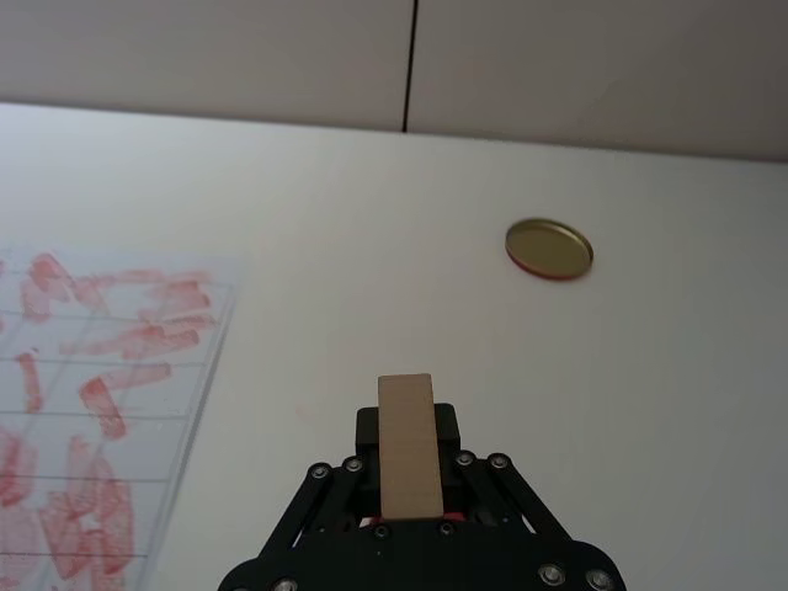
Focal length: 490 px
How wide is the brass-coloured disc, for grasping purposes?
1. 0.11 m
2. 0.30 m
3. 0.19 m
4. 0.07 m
4
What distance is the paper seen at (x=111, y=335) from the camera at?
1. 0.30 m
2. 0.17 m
1
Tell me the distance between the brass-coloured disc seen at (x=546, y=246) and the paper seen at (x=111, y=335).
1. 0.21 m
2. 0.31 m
2
